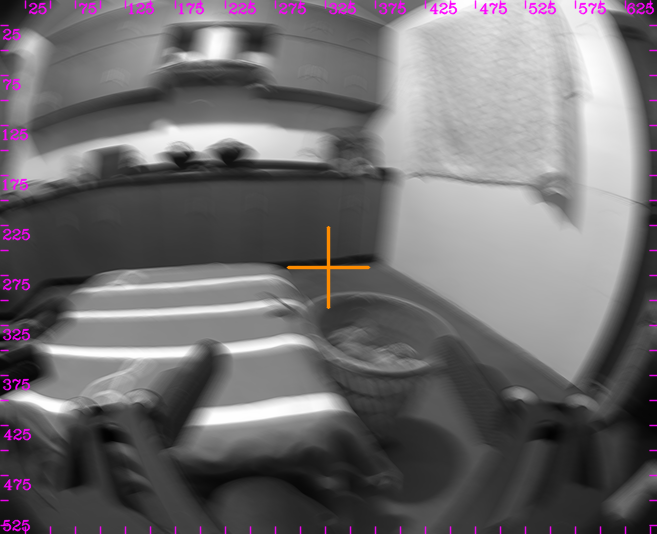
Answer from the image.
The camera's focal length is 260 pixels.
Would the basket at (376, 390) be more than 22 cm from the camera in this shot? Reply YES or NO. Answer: YES
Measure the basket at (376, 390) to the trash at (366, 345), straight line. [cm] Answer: 17.2 cm
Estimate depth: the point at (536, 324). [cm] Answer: 101.2 cm
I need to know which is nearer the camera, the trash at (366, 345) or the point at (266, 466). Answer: the point at (266, 466)
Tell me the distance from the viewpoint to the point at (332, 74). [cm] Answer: 175.6 cm
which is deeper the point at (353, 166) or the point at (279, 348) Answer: the point at (353, 166)
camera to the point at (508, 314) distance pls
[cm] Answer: 119.0 cm
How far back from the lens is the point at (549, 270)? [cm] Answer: 93.8 cm
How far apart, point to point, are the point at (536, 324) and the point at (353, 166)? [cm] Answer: 188.9 cm
